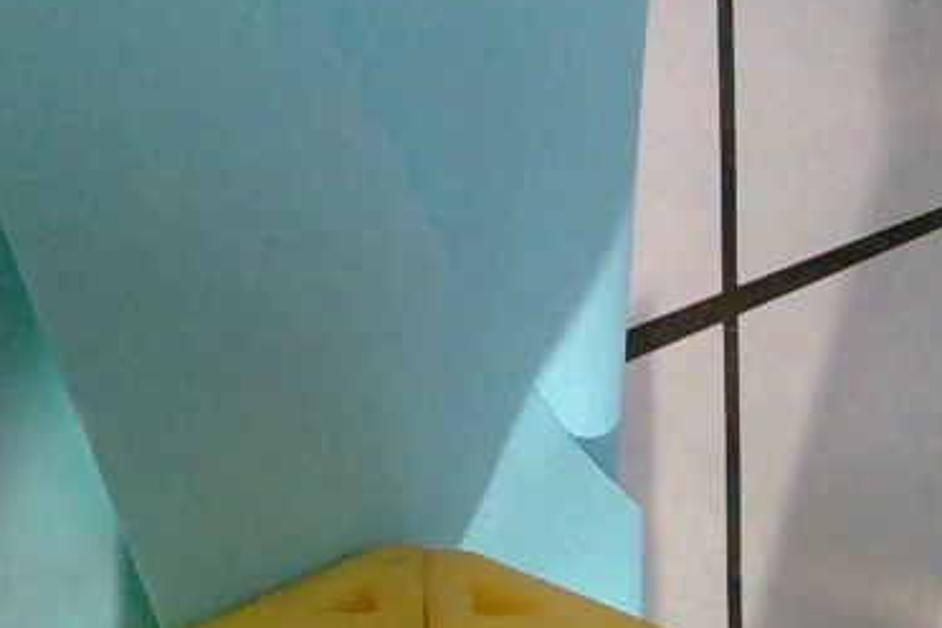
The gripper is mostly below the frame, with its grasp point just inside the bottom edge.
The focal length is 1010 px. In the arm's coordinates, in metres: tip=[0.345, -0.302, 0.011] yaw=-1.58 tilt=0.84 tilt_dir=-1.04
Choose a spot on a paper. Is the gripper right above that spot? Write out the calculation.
Paper: pixel (310, 178)
Spot straight below the gripper: (391, 591)
Offset right in the image ≈ -0.014 m
Offset up in the image ≈ 0.040 m
Image right, in the arm's axes = (cos(yaw), sin(yaw)) = (cos(-1.58), sin(-1.58)) = (-0.009, -1.000)
Image up, in the arm's axes = (-sin(yaw), cos(yaw)) = (1.000, -0.009)
Move = offset right × image right + offset up × image up = -0.014 × (-0.009, -1.000) + 0.040 × (1.000, -0.009) = (0.040, 0.014) m
Target = tip + move = (0.345, -0.302) + (0.040, 0.014) = (0.385, -0.288) m
Distance to move = √(0.040² + 0.014²) = 0.042 m
Lined up (within 0.02 m)? 0.042 ≥ 0.02, so no
